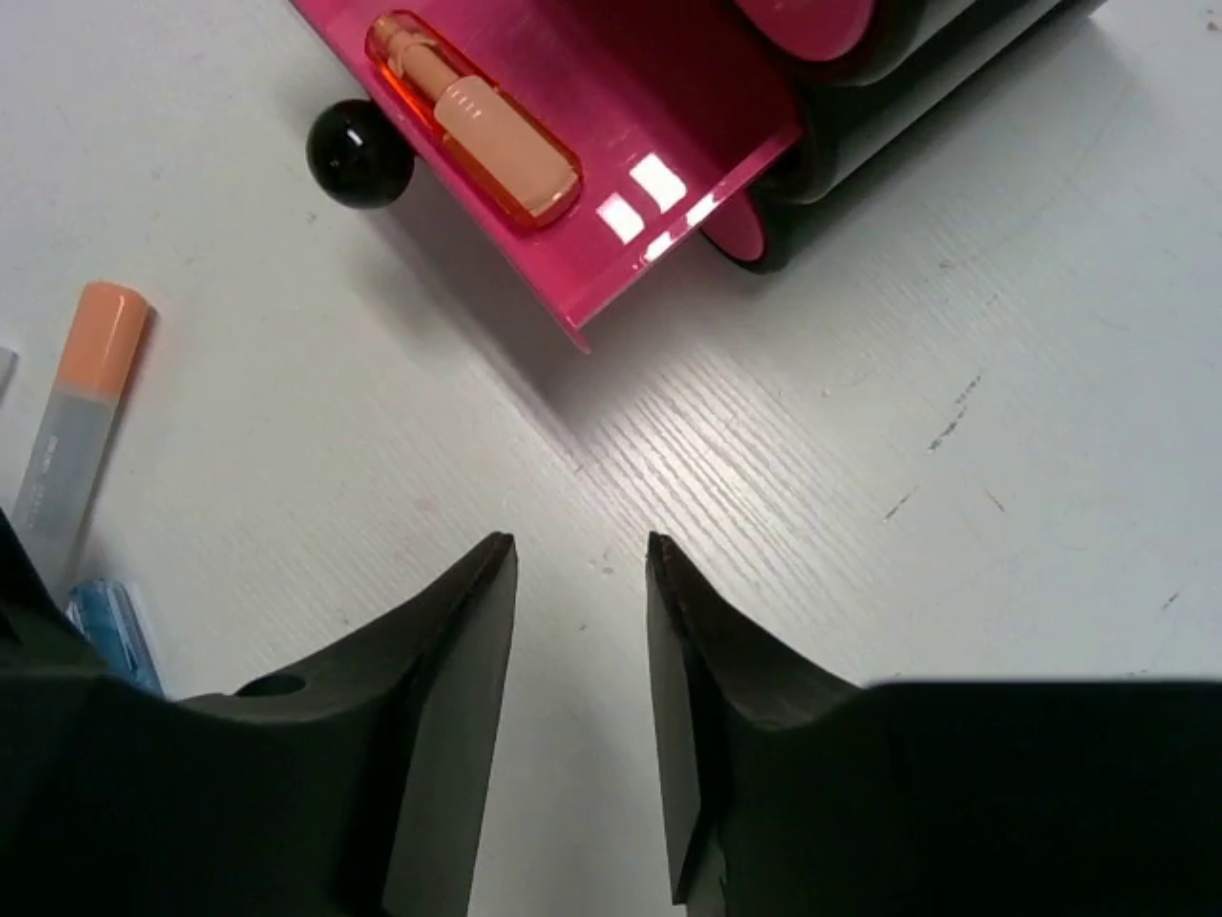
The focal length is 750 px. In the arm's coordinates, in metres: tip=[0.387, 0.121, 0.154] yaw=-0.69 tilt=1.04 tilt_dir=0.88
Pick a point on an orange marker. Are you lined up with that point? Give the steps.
Orange marker: at (111, 314)
Going straight down, the gripper lands at: (595, 569)
Error right in the image: about -0.187 m
Error up in the image: about 0.095 m
Image right, in the arm's axes = (cos(yaw), sin(yaw)) = (cos(-0.69), sin(-0.69)) = (0.771, -0.637)
Image up, in the arm's axes = (-sin(yaw), cos(yaw)) = (0.637, 0.771)
Move = error right * image right + error up * image up = -0.187 * (0.771, -0.637) + 0.095 * (0.637, 0.771) = (-0.084, 0.192) m
New position = tip + move = (0.387, 0.121) + (-0.084, 0.192) = (0.303, 0.313) m
Distance to move = sqrt((-0.084)^2 + 0.192^2) = 0.210 m
Lined up (within 0.02 m)? 0.210 >= 0.02, so no
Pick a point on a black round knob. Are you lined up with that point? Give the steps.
Black round knob: at (363, 161)
Going straight down, the gripper lands at: (595, 569)
Error right in the image: about -0.066 m
Error up in the image: about 0.115 m
Image right, in the arm's axes = (cos(yaw), sin(yaw)) = (cos(-0.69), sin(-0.69)) = (0.771, -0.637)
Image up, in the arm's axes = (-sin(yaw), cos(yaw)) = (0.637, 0.771)
Move = error right * image right + error up * image up = -0.066 * (0.771, -0.637) + 0.115 * (0.637, 0.771) = (0.022, 0.131) m
New position = tip + move = (0.387, 0.121) + (0.022, 0.131) = (0.409, 0.252) m
Distance to move = sqrt(0.022^2 + 0.131^2) = 0.133 m
Lined up (within 0.02 m)? 0.133 >= 0.02, so no
